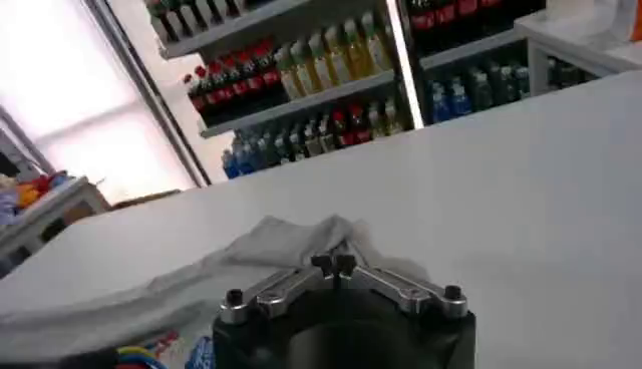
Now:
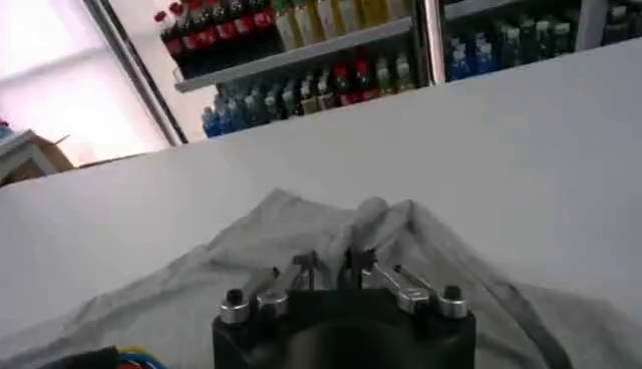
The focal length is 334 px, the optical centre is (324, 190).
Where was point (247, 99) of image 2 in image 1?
[259, 142]
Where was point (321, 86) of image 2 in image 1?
[322, 129]
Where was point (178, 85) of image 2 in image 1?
[201, 133]
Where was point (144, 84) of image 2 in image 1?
[173, 133]
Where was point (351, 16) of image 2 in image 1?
[344, 71]
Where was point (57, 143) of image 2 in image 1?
[97, 185]
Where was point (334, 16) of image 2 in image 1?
[329, 72]
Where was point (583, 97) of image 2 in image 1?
[464, 147]
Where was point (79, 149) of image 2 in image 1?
[114, 189]
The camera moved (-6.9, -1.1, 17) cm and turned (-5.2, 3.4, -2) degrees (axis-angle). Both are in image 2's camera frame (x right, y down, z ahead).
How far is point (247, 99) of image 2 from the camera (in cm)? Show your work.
Match in image 1: (259, 142)
Lens distortion: small
Corrected for the turn = (259, 142) rotated by (5.2, -3.4, 2) degrees = (239, 107)
Disparity in x = 239 − 247 = -8 px, too small to triangulate
Depth ≈ 128.6 cm
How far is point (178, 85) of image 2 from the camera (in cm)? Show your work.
Match in image 1: (201, 133)
Lens distortion: small
Corrected for the turn = (201, 133) rotated by (5.2, -3.4, 2) degrees = (178, 95)
Disparity in y = 95 − 85 = 10 px
Pixels from centre = 95 − 190 = -95 px
Depth = (focal length × move down − pixels from centre × move ahead) / disparity = (334 × (-1.1) − (-95) × 17) / 10 = (-367.4 − (-1615)) / 10 = 1247.6 / 10 = 124.8 cm
